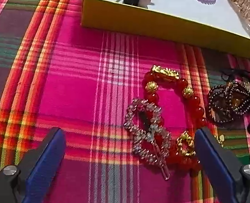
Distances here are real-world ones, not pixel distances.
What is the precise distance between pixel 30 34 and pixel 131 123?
11.3 cm

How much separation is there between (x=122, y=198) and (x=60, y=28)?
0.143 m

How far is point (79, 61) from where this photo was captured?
0.150 metres

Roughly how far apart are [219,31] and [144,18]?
74mm

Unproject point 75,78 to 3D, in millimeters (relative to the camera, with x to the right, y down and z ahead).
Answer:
(-37, -17, 144)

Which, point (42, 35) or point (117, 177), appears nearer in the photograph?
point (117, 177)

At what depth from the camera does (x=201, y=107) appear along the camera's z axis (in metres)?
0.150

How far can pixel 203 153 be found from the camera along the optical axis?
104mm

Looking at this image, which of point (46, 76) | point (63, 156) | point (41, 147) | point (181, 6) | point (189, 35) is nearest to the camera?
point (41, 147)

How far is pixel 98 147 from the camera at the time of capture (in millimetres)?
128

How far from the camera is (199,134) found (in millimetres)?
110

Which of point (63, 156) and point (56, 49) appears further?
point (56, 49)

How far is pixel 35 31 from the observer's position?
152mm

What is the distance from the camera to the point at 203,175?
0.136 metres

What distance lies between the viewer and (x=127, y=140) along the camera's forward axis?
0.135m

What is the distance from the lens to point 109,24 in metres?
0.161

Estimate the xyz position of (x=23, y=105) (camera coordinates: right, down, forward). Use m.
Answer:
(-0.071, 0.004, 0.126)

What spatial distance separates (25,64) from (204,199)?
17.1cm

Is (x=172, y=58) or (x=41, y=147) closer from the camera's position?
(x=41, y=147)

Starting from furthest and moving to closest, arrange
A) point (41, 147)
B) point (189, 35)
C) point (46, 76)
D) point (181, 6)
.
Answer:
1. point (181, 6)
2. point (189, 35)
3. point (46, 76)
4. point (41, 147)

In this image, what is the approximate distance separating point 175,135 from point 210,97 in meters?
0.050

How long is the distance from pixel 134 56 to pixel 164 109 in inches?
2.05

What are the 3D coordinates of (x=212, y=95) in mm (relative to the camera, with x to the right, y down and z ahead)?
(77, -4, 164)
